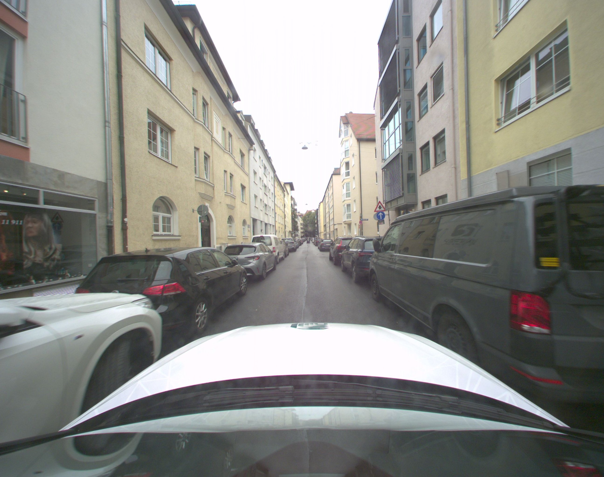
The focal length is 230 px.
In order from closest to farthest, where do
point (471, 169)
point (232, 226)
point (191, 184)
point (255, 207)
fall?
point (471, 169)
point (191, 184)
point (232, 226)
point (255, 207)

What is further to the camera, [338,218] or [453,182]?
[338,218]

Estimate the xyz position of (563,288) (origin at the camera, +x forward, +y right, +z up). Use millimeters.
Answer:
(1780, 2023, -400)

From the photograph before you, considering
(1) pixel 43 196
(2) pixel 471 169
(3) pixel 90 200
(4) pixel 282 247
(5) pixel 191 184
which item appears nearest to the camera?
(1) pixel 43 196

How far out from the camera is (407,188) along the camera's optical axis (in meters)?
11.6

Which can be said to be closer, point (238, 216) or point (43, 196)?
point (43, 196)

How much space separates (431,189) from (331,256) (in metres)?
7.62

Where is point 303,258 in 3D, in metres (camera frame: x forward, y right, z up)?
(16.81, -0.23, -1.56)

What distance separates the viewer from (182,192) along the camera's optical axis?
35.6ft

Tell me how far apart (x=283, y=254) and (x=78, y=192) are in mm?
11525

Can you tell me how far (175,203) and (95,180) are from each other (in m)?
3.84

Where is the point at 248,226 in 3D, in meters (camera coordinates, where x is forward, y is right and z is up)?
(22.83, -5.79, 1.10)

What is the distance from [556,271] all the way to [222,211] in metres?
16.2

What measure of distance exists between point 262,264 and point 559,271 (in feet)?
25.0

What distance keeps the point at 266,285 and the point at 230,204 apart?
11.4 meters

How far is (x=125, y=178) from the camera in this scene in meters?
7.41

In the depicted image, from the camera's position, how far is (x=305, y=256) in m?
18.0

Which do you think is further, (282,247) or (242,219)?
(242,219)

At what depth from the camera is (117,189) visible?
713 cm

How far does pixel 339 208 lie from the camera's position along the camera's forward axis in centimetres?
4745

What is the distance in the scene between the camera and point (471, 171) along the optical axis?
763 cm

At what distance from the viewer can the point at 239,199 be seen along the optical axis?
20.1 m

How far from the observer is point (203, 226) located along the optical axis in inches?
531
